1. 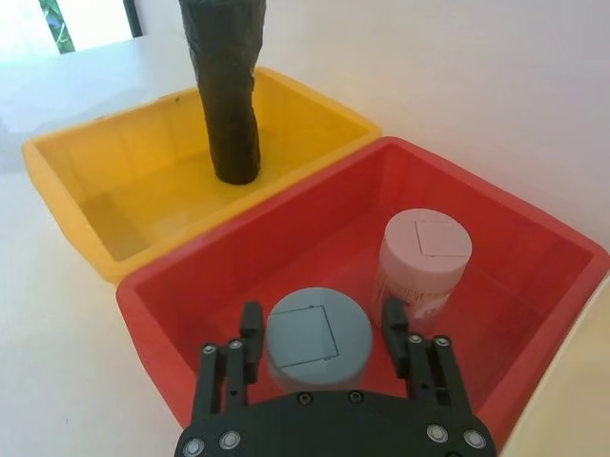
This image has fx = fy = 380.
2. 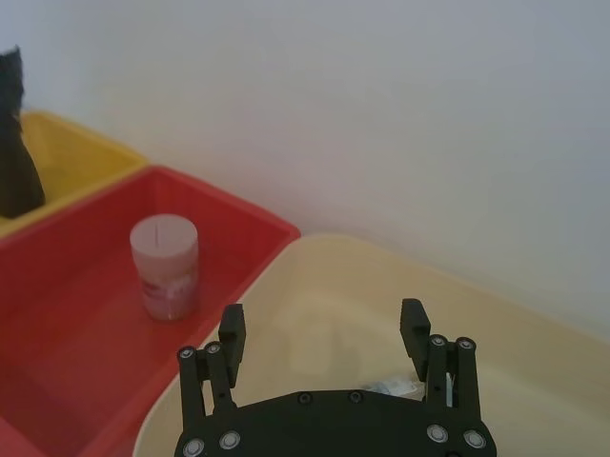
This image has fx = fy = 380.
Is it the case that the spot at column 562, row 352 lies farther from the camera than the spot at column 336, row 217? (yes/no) No
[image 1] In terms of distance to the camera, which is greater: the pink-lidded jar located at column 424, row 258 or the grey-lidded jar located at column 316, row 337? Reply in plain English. I think the pink-lidded jar.
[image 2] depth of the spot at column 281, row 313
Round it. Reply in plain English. 14 inches, roughly.
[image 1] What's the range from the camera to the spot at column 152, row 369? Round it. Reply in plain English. Somewhere near 7 inches.
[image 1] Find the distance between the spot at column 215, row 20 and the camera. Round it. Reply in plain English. 10 inches, roughly.
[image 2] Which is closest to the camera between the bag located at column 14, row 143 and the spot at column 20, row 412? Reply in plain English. The spot at column 20, row 412, it seems.
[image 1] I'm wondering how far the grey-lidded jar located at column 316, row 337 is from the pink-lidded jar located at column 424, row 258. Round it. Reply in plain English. I get 3 inches.
